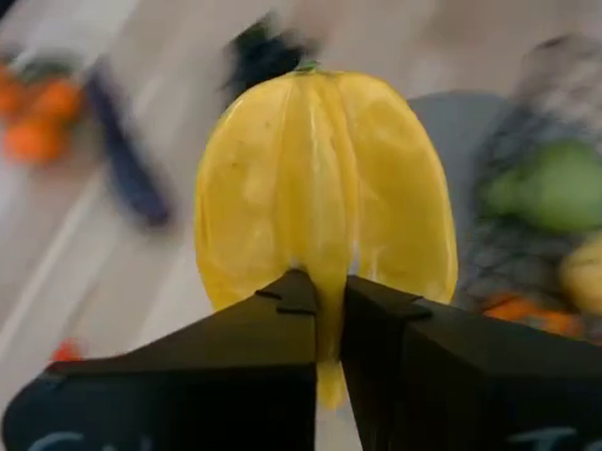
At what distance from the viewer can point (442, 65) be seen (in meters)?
0.440

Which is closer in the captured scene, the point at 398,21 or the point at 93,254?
the point at 93,254

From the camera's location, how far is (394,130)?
0.105 meters

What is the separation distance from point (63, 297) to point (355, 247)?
279 mm

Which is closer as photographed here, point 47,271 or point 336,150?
point 336,150

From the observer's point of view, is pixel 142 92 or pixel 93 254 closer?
pixel 93 254

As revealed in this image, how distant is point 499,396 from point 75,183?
358 mm

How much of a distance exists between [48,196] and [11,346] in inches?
4.63

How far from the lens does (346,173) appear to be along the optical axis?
10.1 centimetres

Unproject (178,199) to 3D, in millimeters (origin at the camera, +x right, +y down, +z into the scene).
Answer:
(-103, -22, 340)

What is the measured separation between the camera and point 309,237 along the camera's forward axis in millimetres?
98

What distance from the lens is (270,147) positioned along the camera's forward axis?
10.6 centimetres

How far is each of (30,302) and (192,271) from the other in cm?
12.0

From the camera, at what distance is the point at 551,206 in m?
0.334

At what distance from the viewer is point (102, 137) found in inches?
12.62

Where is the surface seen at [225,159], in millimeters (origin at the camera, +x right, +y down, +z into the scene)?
(-21, -18, 110)

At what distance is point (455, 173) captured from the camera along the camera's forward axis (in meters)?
0.399

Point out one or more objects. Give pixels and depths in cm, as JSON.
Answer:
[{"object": "yellow ridged starfruit", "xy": [317, 188], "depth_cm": 9.6}]
